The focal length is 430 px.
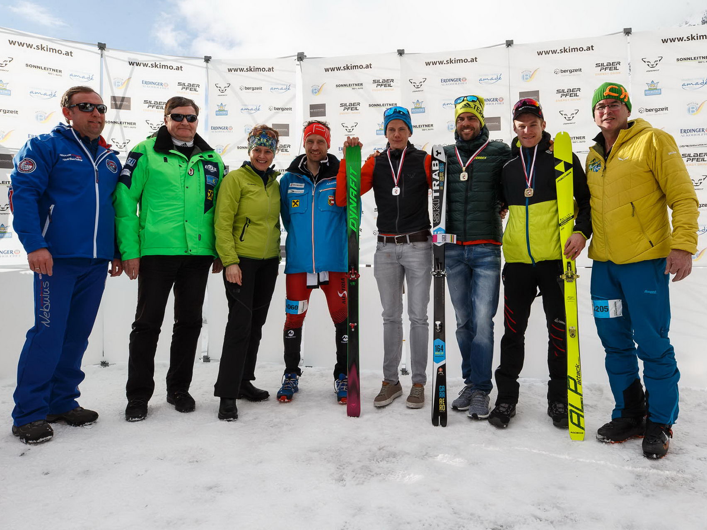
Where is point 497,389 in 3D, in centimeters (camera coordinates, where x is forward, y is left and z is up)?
(332, -113, -97)

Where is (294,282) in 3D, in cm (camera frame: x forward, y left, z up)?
(340, 47, -14)

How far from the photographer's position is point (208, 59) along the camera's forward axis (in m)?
5.00

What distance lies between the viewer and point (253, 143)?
3.25 m

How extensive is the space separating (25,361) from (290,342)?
175cm

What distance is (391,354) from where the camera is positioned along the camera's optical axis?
3.35m

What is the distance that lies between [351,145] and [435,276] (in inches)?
44.6

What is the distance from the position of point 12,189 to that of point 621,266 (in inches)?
148

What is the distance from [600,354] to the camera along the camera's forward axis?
4.27 m

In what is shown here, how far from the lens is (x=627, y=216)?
2.52m

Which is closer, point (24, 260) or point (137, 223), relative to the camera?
point (137, 223)

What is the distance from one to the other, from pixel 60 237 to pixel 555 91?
472cm

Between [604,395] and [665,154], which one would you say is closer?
[665,154]

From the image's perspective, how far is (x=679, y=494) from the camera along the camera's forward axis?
6.55 ft

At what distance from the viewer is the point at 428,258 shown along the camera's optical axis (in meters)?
3.22

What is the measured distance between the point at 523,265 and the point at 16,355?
4.96 meters

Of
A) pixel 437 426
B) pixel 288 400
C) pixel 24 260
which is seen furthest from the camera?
pixel 24 260

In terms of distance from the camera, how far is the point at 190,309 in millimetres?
3194

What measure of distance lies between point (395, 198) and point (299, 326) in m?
1.31

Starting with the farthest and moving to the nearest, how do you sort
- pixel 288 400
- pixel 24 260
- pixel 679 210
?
pixel 24 260 → pixel 288 400 → pixel 679 210

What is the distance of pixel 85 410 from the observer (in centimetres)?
297

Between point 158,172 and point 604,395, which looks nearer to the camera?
point 158,172

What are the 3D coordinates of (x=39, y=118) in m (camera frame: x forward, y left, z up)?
(4.57, 3.34, 1.56)
